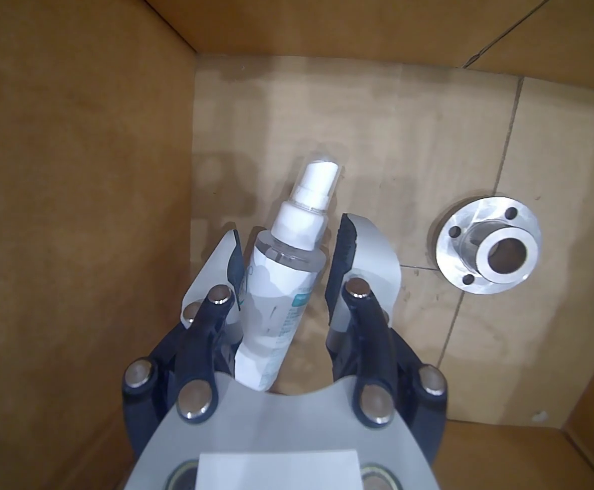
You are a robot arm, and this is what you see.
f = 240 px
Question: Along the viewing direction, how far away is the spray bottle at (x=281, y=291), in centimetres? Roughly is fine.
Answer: I'd say 11cm.

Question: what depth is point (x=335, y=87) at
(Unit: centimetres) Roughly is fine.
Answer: The camera is 13cm from point (x=335, y=87).

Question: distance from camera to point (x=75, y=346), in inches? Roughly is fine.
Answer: 3in, roughly.

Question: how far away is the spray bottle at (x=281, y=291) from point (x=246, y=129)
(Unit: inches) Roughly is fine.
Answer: About 4in, straight-line.

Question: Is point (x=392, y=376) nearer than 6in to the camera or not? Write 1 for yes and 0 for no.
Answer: 1

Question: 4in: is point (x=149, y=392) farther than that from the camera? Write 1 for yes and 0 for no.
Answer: 0

